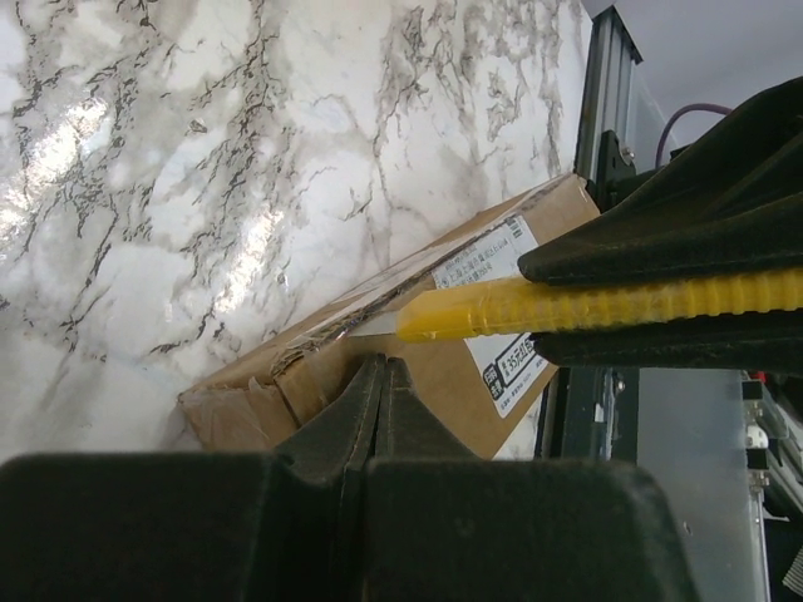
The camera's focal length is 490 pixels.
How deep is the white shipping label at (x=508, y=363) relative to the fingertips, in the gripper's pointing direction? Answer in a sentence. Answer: Only counting the approach direction, the white shipping label at (x=508, y=363) is forward of the fingertip plane by 30 mm.
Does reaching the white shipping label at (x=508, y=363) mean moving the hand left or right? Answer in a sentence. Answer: With respect to the fingers, the white shipping label at (x=508, y=363) is located on the right.
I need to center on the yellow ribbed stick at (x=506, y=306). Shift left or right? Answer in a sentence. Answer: Horizontally, the yellow ribbed stick at (x=506, y=306) is offset from the gripper to the right.
